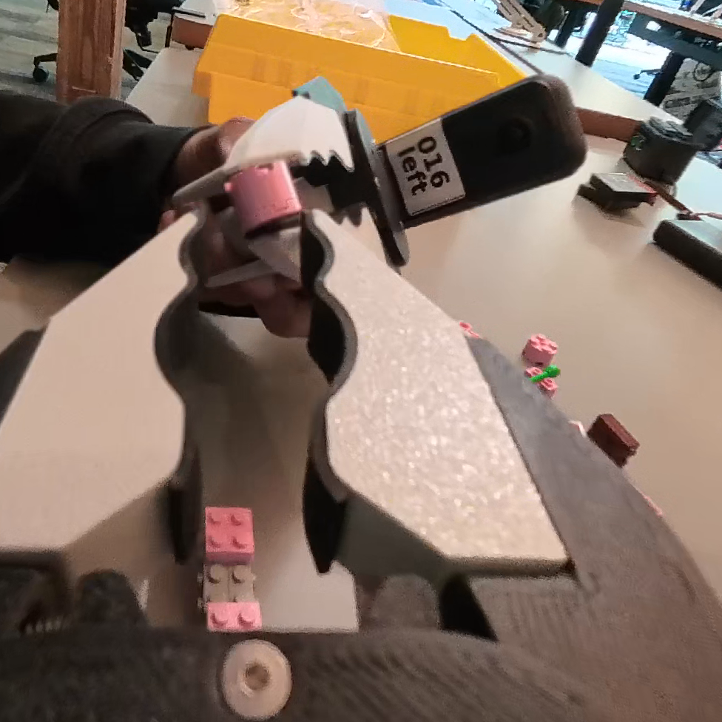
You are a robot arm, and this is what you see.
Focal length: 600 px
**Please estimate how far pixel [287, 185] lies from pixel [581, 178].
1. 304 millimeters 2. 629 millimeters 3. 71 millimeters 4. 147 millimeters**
2

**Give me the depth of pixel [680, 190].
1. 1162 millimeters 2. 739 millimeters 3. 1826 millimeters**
2

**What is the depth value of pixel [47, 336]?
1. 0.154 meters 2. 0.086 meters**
2

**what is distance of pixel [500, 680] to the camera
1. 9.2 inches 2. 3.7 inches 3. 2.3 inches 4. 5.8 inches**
3

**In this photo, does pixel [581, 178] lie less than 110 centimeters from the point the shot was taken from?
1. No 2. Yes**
2

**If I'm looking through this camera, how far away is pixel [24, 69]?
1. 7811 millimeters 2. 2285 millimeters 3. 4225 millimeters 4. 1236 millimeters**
2

